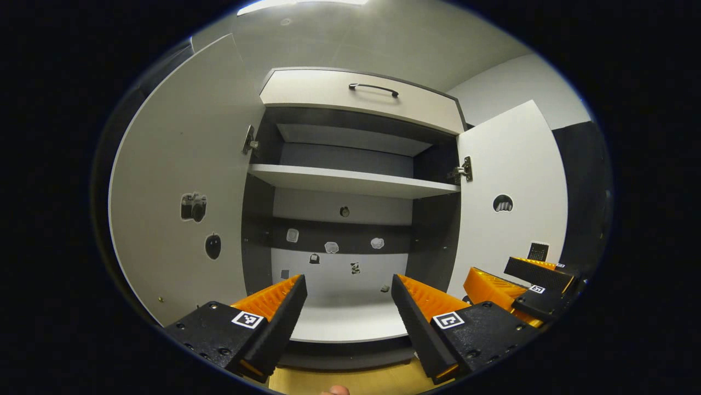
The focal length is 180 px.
Query: Find the depth of the dark handle. [m]
Result: 0.310
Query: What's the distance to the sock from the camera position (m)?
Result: sock not found
Query: Depth reading at the spot at (x=220, y=123) (m)?
Result: 0.157
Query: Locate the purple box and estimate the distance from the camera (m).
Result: not in the image
Query: When you look at this photo, can you tell me which of the two, the spot at (x=336, y=107) or the spot at (x=298, y=300), is positioned farther away from the camera that took it?
Result: spot at (x=336, y=107)
